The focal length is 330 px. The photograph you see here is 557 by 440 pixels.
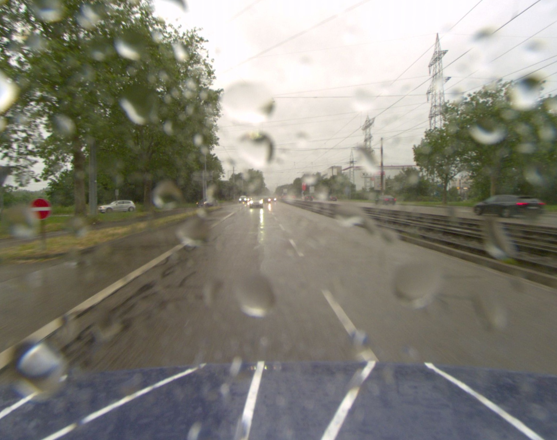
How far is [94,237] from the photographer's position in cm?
1204

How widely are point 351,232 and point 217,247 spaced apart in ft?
20.5

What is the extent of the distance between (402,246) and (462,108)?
35.8 meters

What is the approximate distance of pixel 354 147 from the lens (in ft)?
168

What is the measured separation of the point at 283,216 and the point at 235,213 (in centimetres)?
618

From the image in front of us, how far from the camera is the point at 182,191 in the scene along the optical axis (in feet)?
201

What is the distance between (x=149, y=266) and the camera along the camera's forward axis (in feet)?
25.7

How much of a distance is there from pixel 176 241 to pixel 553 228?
647 inches

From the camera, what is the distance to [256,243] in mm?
11402

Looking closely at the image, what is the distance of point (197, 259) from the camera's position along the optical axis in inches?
347

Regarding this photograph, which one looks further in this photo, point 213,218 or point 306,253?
point 213,218

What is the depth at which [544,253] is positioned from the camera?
9.16 meters

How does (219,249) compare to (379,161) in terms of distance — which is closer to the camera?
(219,249)

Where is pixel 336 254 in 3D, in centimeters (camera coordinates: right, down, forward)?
(156, 93, 909)

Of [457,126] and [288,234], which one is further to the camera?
[457,126]

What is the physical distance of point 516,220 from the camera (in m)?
20.5

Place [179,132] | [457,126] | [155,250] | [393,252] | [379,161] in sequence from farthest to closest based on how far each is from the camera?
1. [379,161]
2. [457,126]
3. [179,132]
4. [155,250]
5. [393,252]

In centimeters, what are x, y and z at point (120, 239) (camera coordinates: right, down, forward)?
(-590, 70, 1194)

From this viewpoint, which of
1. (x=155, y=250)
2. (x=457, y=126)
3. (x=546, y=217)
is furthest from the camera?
(x=457, y=126)

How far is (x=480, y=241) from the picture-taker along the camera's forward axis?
38.2ft

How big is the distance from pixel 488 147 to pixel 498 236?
35.4 m

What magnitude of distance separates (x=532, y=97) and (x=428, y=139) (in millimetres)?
12020

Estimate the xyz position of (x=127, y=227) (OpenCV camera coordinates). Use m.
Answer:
(-7.36, 0.37, 15.61)
